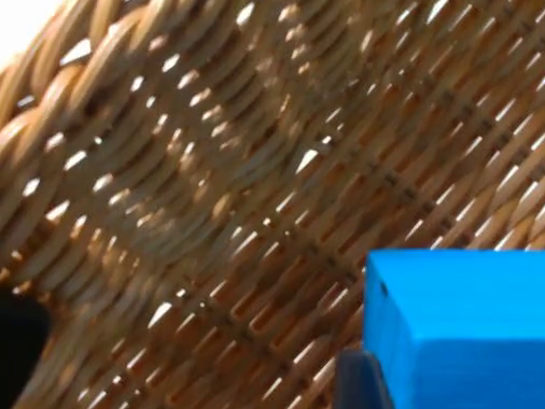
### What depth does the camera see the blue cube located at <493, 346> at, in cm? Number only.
9.2

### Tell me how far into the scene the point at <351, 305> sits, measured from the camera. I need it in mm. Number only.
156

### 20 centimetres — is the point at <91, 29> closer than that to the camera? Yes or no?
Yes

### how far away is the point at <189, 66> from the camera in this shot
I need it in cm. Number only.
11.6

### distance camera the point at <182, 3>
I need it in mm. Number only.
105

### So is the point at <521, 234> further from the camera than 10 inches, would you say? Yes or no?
No

